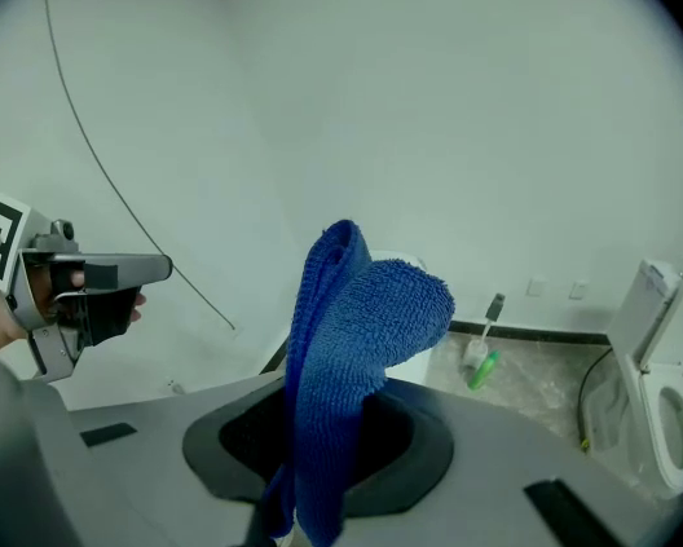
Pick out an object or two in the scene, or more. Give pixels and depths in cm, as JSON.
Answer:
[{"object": "blue cloth", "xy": [355, 339], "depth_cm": 6.7}]

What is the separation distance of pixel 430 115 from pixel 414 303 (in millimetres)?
824

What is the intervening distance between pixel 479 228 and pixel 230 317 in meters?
1.138

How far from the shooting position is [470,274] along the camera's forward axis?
2.815 ft

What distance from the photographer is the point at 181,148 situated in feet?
1.662

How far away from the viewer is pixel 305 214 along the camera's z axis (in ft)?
3.290

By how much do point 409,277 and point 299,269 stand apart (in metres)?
1.183

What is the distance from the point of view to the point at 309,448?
0.061m

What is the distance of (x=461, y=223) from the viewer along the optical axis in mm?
759

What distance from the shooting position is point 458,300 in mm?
952

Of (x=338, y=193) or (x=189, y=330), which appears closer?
(x=189, y=330)

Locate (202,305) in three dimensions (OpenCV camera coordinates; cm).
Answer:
(-53.8, 12.5, 64.5)

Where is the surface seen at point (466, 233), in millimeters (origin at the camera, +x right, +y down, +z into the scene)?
(540, -173, 772)

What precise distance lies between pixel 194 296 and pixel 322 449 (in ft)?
2.553

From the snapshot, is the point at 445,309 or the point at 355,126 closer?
the point at 445,309

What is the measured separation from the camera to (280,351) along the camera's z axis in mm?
1050

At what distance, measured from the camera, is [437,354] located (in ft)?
3.127

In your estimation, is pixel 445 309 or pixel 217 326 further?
pixel 217 326
